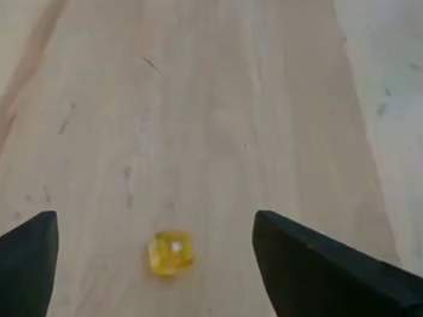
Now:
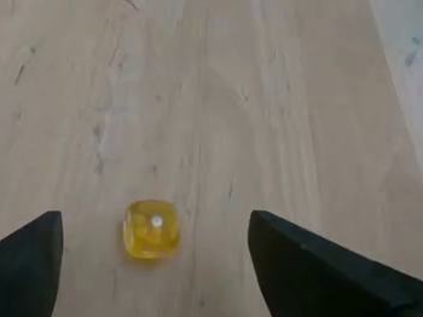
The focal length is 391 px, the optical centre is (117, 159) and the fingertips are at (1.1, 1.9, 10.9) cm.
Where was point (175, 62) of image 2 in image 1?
[187, 114]
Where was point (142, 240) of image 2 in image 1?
[165, 260]
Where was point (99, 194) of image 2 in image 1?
[130, 224]
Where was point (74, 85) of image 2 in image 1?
[106, 135]
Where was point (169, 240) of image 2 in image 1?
[186, 260]
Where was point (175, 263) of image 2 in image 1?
[190, 279]
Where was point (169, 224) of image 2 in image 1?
[186, 248]
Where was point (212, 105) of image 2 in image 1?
[217, 151]
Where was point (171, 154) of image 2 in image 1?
[185, 191]
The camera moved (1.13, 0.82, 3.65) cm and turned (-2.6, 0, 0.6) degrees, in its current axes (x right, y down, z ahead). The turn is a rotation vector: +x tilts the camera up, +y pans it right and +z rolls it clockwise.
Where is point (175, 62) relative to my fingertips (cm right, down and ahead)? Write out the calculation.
Same point in image 1: (187, 114)
Lens distortion: small
With the camera's turn undone = (187, 114) rotated by (2.6, 0, -0.6) degrees = (187, 95)
Shift in y = 95 − 62 = 33 px
Pixels from centre = 95 − 159 = -64 px
Depth = (focal length × move down − pixels from centre × move ahead) ÷ shift = (391 × 0.82 − (-64) × 3.65) ÷ 33 = (320.62 − (-233.6)) ÷ 33 = 554.22 ÷ 33 = 16.8 cm
Right of the camera = (x − centre x) × depth ÷ focal length = (175 − 117) × 16.8 ÷ 391 = 2.5 cm
Down from the camera = (y − centre y) × depth ÷ focal length = (62 − 159) × 16.8 ÷ 391 = -4.2 cm
From the fingertips = (right, down, depth) − fingertips = (2.5, -4.2, 16.8) − (1.1, 1.9, 10.9) = (1.4, -6.1, 5.9) cm
Between the fingers? no
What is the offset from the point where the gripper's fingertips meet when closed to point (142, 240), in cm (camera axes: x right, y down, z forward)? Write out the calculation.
Same point in image 1: (165, 260)
Lens distortion: small
With the camera's turn undone = (165, 260) rotated by (2.6, 0, -0.6) degrees = (165, 241)
Shift in x = 165 − 142 = 23 px
Pixels from centre = 165 − 117 = 48 px
Depth = (focal length × move right − pixels from centre × move ahead) ÷ shift = (391 × 1.13 − 48 × 3.65) ÷ 23 = (441.83 − 175.2) ÷ 23 = 266.63 ÷ 23 = 11.6 cm
Right of the camera = (x − centre x) × depth ÷ focal length = (142 − 117) × 11.6 ÷ 391 = 0.7 cm
Down from the camera = (y − centre y) × depth ÷ focal length = (240 − 159) × 11.6 ÷ 391 = 2.4 cm
From the fingertips = (right, down, depth) − fingertips = (0.7, 2.4, 11.6) − (1.1, 1.9, 10.9) = (-0.4, 0.5, 0.7) cm
Between the fingers? yes
